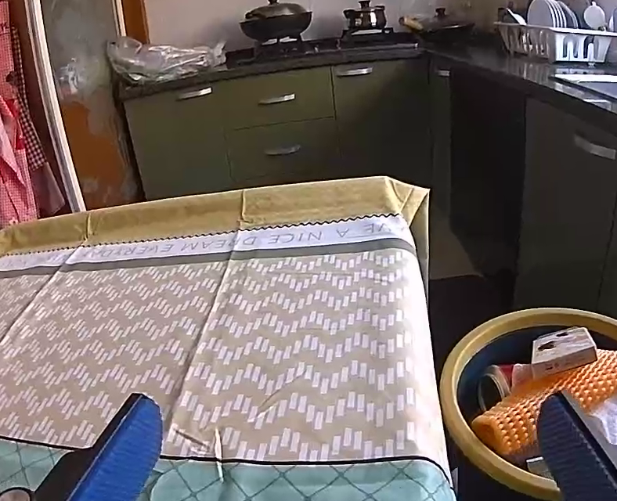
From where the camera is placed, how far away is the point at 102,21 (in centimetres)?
167.4

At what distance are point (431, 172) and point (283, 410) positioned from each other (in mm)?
1816

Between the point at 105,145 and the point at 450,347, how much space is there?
1.405m

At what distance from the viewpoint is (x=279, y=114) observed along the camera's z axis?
1872 millimetres

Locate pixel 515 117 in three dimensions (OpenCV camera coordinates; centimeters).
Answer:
(50.5, -33.4, 108.4)

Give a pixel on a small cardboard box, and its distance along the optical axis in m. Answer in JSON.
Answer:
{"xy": [564, 346], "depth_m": 0.359}

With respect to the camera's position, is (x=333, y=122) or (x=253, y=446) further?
(x=333, y=122)

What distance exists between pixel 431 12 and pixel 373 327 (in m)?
2.188

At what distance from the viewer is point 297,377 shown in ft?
1.149

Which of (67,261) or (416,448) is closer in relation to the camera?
(416,448)

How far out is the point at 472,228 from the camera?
158.8 centimetres

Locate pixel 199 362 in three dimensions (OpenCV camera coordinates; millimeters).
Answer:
(-89, 89, 378)

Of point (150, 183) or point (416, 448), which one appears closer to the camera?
point (416, 448)

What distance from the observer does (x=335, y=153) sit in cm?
195.3

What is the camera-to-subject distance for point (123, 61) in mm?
1722

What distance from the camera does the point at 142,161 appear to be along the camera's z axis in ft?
6.368

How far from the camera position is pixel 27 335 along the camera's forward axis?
1.459 feet

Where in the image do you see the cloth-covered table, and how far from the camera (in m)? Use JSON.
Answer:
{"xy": [222, 333], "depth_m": 0.407}

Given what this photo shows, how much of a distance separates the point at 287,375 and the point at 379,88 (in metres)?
1.669
